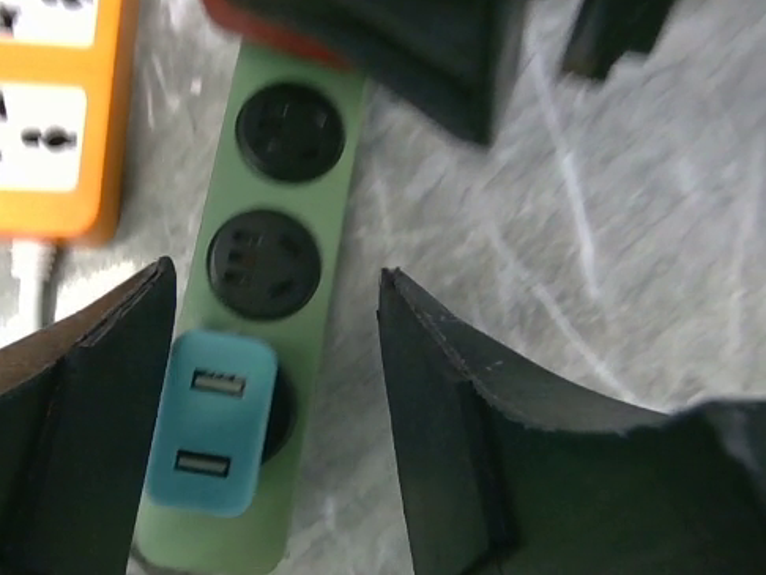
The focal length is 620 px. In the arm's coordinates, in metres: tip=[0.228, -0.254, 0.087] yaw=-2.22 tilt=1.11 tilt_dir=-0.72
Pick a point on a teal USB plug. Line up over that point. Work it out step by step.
Teal USB plug: at (205, 454)
Going straight down, the gripper lands at: (262, 295)
Gap right in the picture ≈ -0.016 m
Gap up in the picture ≈ -0.042 m
Picture right, in the arm's axes = (cos(yaw), sin(yaw)) = (cos(-2.22), sin(-2.22)) = (-0.605, -0.797)
Picture up, in the arm's axes = (-sin(yaw), cos(yaw)) = (0.797, -0.605)
Move = gap right × picture right + gap up × picture up = -0.016 × (-0.605, -0.797) + (-0.042) × (0.797, -0.605) = (-0.024, 0.038) m
New position = tip + move = (0.228, -0.254) + (-0.024, 0.038) = (0.204, -0.216) m
Distance to move = √((-0.024)² + 0.038²) = 0.045 m
Lined up to begin with (within 0.02 m)? 0.045 ≥ 0.02, so no
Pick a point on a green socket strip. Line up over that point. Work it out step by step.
Green socket strip: at (185, 541)
Going straight down, the gripper lands at: (262, 295)
Gap right in the picture ≈ -0.020 m
Gap up in the picture ≈ -0.071 m
Picture right, in the arm's axes = (cos(yaw), sin(yaw)) = (cos(-2.22), sin(-2.22)) = (-0.605, -0.797)
Picture up, in the arm's axes = (-sin(yaw), cos(yaw)) = (0.797, -0.605)
Move = gap right × picture right + gap up × picture up = -0.020 × (-0.605, -0.797) + (-0.071) × (0.797, -0.605) = (-0.044, 0.059) m
New position = tip + move = (0.228, -0.254) + (-0.044, 0.059) = (0.184, -0.195) m
Distance to move = √((-0.044)² + 0.059²) = 0.074 m
Lined up to begin with (within 0.02 m)? 0.074 ≥ 0.02, so no
